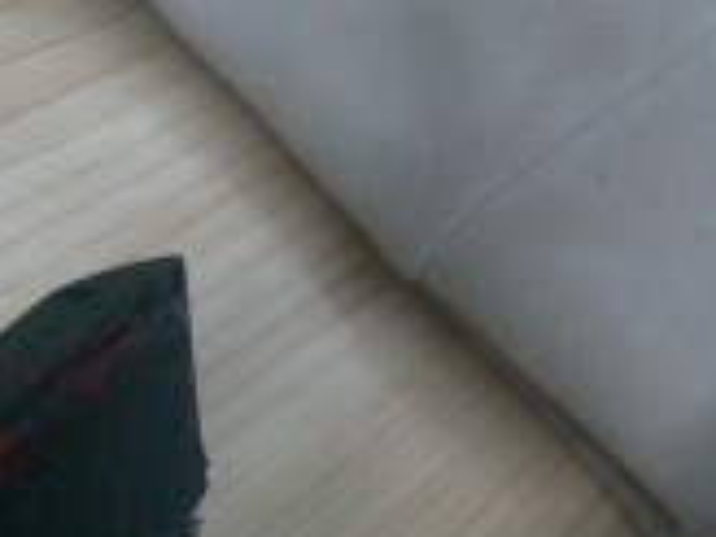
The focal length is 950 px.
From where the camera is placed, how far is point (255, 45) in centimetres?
14.3

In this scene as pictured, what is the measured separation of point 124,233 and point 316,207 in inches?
1.09

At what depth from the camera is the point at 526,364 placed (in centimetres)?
12.8

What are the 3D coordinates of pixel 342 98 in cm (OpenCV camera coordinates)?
(-0.2, -2.4, 13.5)

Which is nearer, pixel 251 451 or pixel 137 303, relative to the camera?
pixel 137 303

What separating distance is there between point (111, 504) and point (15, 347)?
1.5 centimetres

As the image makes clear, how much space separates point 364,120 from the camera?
13.1 centimetres

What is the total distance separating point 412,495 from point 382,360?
0.78 inches

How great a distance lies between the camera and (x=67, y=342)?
79 millimetres

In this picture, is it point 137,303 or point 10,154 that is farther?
point 10,154

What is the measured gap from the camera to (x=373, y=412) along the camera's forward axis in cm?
13.1

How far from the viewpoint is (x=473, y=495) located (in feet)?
0.413

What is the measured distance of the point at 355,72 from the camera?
13.1cm

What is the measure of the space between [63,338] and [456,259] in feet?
0.203

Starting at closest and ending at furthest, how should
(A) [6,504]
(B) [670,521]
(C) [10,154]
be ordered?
(A) [6,504] → (B) [670,521] → (C) [10,154]

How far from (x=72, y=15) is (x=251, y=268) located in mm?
55

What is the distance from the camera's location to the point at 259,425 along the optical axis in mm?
129

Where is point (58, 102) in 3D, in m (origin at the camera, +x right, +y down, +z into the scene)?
(-0.044, -0.025, 0.152)

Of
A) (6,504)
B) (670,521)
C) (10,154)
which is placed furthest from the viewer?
(10,154)

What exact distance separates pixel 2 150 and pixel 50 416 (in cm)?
8.5

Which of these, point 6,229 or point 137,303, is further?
point 6,229

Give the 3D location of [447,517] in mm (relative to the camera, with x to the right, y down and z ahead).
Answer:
(12, 33, 124)

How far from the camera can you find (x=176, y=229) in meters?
0.143
